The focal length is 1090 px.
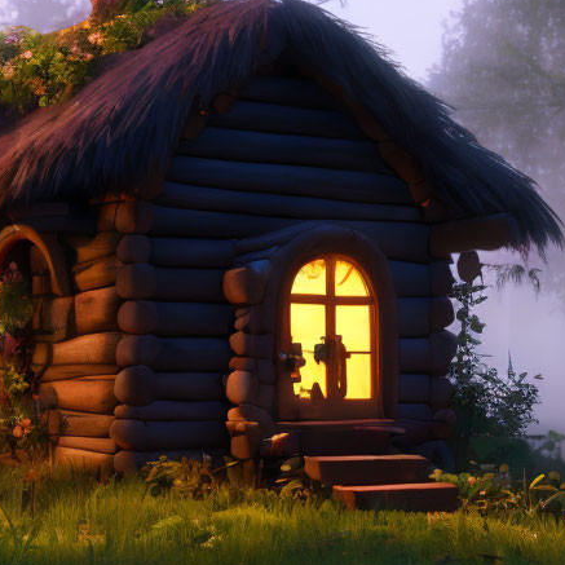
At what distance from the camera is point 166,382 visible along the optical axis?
9.82 metres

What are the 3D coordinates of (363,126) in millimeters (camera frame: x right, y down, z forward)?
(815, -1563, 10916)

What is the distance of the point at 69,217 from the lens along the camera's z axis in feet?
33.0

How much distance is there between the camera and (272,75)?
1063 centimetres

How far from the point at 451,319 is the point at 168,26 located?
429 centimetres

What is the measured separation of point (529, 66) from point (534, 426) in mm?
12551

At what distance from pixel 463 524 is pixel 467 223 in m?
4.23

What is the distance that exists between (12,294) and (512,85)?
38.3ft

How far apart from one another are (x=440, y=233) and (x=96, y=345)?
3.69 m

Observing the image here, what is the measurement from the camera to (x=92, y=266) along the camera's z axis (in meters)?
10.4

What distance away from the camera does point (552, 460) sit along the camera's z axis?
1287cm

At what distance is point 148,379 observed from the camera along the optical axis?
31.7 ft

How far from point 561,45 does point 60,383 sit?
1982cm

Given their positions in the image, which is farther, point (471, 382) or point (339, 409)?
point (471, 382)

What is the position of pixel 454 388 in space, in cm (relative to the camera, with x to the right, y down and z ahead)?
(184, 113, 1160)

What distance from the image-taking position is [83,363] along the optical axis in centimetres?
1036

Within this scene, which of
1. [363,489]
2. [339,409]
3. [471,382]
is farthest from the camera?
[471,382]

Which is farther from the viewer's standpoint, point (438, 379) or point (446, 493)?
point (438, 379)

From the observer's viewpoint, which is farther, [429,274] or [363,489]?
[429,274]

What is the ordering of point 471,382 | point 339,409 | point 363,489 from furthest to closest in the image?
point 471,382, point 339,409, point 363,489

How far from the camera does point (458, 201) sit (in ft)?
36.3

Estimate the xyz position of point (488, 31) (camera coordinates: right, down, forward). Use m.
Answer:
(6.02, -7.35, 31.85)

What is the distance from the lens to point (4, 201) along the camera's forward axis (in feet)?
32.2
